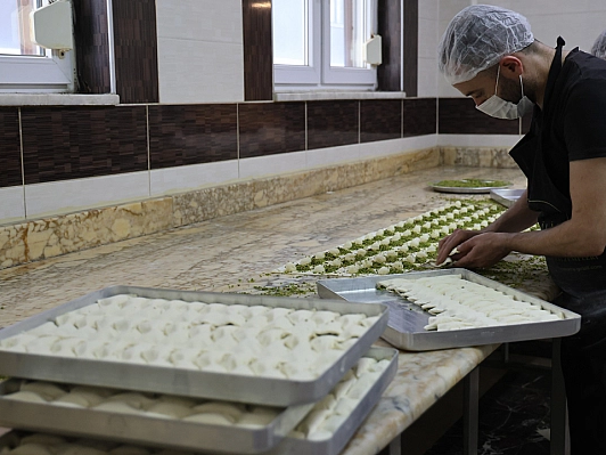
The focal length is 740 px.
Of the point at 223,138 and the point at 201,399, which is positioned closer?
the point at 201,399

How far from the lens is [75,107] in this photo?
2.14 meters

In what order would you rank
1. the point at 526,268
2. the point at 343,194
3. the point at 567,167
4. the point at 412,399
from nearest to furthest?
the point at 412,399 < the point at 567,167 < the point at 526,268 < the point at 343,194

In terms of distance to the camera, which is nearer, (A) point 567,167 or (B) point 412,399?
(B) point 412,399

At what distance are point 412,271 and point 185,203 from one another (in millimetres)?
1001

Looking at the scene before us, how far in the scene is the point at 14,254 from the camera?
6.42 feet

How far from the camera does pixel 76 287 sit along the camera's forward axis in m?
1.75

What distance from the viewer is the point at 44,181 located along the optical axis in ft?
6.81

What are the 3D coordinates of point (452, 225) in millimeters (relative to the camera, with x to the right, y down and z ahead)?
(515, -8, 2540)

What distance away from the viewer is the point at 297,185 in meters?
3.17

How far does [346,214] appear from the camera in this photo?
9.24 feet

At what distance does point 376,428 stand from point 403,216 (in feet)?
6.17

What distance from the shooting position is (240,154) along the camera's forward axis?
2.86 metres

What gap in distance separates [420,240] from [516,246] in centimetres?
56

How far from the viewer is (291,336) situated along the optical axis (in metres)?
0.96

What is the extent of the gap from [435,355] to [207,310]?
41 cm

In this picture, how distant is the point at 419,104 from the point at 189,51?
82.3 inches

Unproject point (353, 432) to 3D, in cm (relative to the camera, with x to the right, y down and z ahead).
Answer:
(6, 25, 90)

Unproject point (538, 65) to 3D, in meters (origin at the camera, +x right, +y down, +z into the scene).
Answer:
(0.53, -0.36, 1.66)

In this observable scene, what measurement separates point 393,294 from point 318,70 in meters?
2.19

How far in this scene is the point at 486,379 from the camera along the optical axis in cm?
295

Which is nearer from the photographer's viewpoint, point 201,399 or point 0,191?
point 201,399

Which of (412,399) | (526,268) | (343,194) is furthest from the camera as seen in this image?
(343,194)
